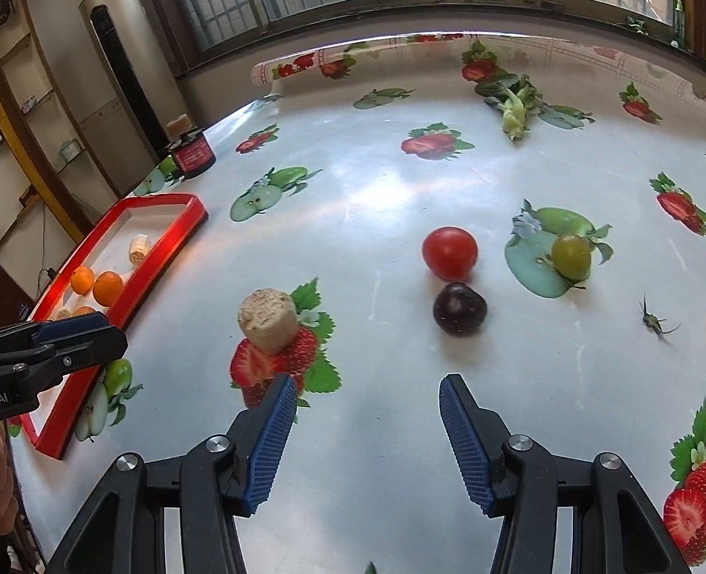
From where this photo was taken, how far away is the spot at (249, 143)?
43.4 centimetres.
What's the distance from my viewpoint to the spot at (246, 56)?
134.6 centimetres.
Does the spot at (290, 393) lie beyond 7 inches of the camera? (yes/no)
No.
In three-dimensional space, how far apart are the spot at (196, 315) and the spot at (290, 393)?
15.3 centimetres.
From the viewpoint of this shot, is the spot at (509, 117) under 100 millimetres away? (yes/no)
No.
